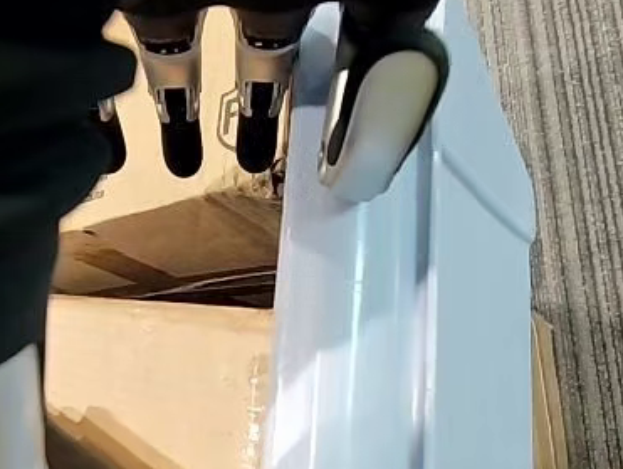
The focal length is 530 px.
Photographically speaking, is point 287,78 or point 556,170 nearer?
point 287,78

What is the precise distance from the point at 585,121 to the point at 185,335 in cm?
54.2

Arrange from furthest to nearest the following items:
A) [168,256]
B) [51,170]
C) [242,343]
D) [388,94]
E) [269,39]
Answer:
[168,256] > [242,343] > [269,39] > [388,94] > [51,170]

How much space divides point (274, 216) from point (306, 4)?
0.137 meters

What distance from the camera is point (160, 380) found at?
25.1cm

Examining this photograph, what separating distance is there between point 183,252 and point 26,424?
0.211m

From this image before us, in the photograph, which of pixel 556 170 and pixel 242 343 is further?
pixel 556 170

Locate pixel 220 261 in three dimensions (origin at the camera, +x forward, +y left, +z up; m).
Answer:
(0.278, 0.049, -0.014)

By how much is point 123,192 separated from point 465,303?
0.512 ft

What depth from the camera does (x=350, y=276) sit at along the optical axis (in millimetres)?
135

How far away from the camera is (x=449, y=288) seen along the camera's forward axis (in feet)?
0.662

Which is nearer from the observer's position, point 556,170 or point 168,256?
point 168,256

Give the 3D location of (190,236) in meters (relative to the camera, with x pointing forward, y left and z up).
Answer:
(0.249, 0.058, -0.001)

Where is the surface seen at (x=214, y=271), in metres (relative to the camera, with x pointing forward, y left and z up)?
(0.295, 0.055, -0.021)

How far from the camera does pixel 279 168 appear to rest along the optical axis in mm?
198

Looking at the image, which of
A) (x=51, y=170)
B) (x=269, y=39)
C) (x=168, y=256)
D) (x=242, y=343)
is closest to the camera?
(x=51, y=170)

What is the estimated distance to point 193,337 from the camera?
247 mm

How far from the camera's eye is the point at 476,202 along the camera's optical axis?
0.771 feet

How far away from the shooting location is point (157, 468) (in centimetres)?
23.9

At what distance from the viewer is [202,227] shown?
239 mm

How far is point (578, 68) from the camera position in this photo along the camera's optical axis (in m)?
0.647

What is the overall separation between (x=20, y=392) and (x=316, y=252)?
8.4 cm

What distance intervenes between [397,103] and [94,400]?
24.4 centimetres
